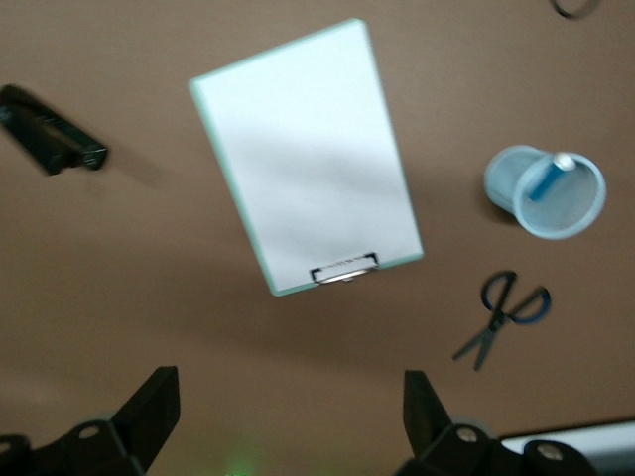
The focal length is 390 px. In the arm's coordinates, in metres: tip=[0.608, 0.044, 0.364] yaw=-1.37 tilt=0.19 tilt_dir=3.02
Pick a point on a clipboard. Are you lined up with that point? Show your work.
Clipboard: at (294, 114)
Where the gripper would land: (324, 205)
Gap right in the picture ≈ -0.037 m
Gap up in the picture ≈ 0.117 m
Picture right, in the arm's axes = (cos(yaw), sin(yaw)) = (cos(-1.37), sin(-1.37)) = (0.199, -0.980)
Picture up, in the arm's axes = (-sin(yaw), cos(yaw)) = (0.980, 0.199)
Move = gap right * picture right + gap up * picture up = -0.037 * (0.199, -0.980) + 0.117 * (0.980, 0.199) = (0.107, 0.060) m
Target = tip + move = (0.608, 0.044) + (0.107, 0.060) = (0.715, 0.104) m
Distance to move = sqrt(0.107^2 + 0.060^2) = 0.123 m
Lined up (within 0.02 m)? 0.123 >= 0.02, so no
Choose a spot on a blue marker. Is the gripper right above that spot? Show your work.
Blue marker: at (563, 164)
Where the gripper would land: (324, 205)
Gap right in the picture ≈ 0.235 m
Gap up in the picture ≈ 0.065 m
Picture right, in the arm's axes = (cos(yaw), sin(yaw)) = (cos(-1.37), sin(-1.37)) = (0.199, -0.980)
Picture up, in the arm's axes = (-sin(yaw), cos(yaw)) = (0.980, 0.199)
Move = gap right * picture right + gap up * picture up = 0.235 * (0.199, -0.980) + 0.065 * (0.980, 0.199) = (0.110, -0.217) m
Target = tip + move = (0.608, 0.044) + (0.110, -0.217) = (0.718, -0.173) m
Distance to move = sqrt(0.110^2 + (-0.217)^2) = 0.243 m
Lined up (within 0.02 m)? 0.243 >= 0.02, so no
